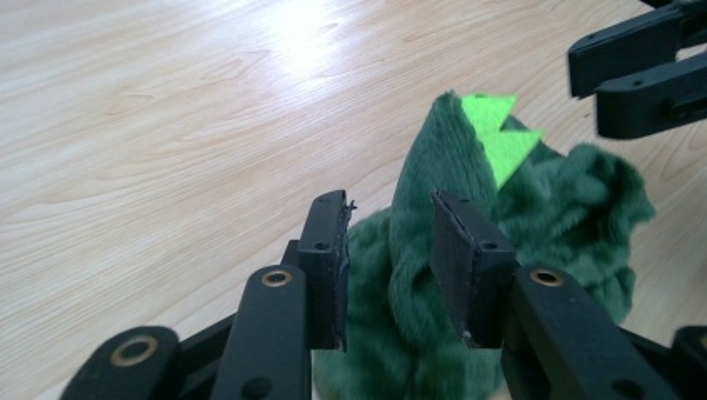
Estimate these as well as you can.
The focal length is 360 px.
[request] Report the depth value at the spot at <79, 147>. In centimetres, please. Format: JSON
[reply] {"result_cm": 23.8}
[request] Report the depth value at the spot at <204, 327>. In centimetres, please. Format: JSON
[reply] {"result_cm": 18.5}
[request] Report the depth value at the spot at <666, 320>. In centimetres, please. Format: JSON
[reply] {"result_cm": 20.6}
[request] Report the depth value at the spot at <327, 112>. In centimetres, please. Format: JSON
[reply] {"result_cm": 27.2}
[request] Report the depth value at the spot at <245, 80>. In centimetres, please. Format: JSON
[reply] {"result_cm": 28.3}
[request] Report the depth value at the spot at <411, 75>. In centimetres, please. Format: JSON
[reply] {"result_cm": 30.1}
